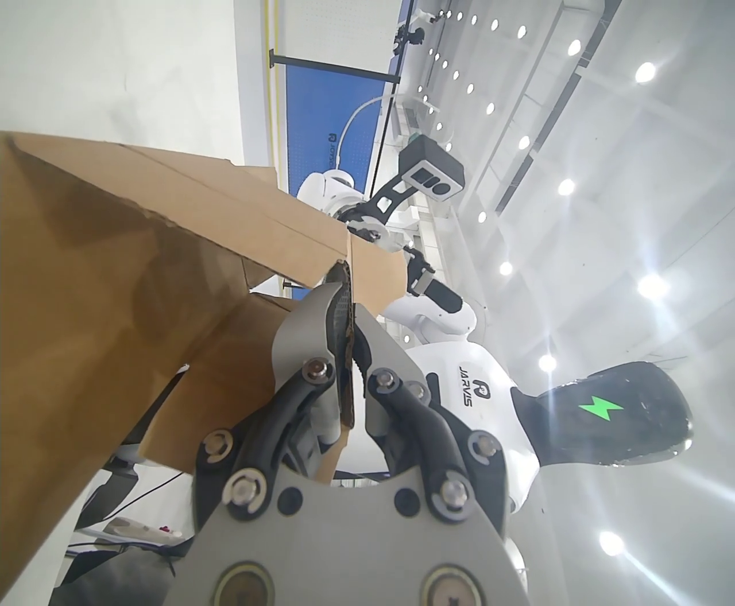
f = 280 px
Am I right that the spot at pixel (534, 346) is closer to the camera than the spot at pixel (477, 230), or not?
yes
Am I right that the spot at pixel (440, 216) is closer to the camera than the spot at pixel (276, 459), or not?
no
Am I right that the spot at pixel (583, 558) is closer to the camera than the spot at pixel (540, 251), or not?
yes
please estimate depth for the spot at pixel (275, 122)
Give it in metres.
2.76
